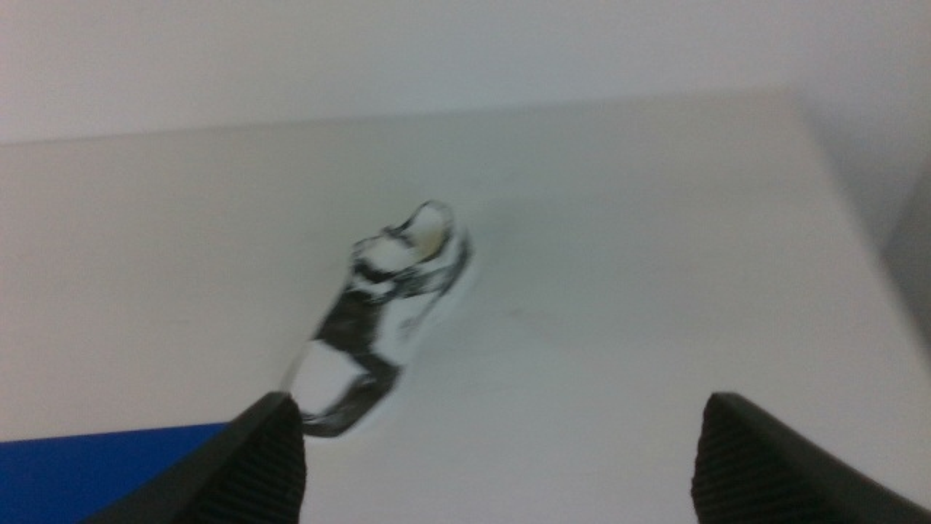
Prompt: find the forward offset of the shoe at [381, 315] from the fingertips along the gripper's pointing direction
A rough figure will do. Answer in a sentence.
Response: In the gripper's forward direction, the gap from the tips to the shoe at [381, 315] measures 0.24 meters.

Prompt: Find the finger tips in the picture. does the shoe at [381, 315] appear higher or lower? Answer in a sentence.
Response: In the picture, the shoe at [381, 315] appears higher than the finger tips.

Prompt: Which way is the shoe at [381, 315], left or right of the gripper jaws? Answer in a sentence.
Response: The shoe at [381, 315] lies to the gripper's left.

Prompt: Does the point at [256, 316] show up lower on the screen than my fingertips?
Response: No.

